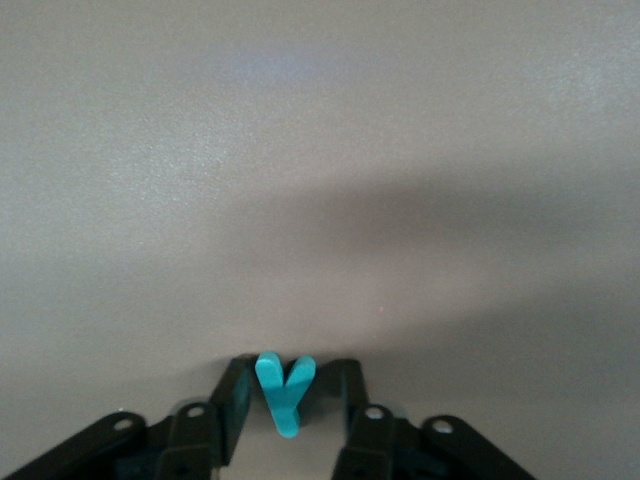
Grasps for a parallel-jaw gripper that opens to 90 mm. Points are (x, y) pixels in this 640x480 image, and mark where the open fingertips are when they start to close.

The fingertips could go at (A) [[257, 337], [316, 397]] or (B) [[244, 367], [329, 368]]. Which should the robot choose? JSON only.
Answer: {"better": "B", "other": "slips"}

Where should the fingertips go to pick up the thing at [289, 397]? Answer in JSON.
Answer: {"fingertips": [[220, 383], [356, 384]]}

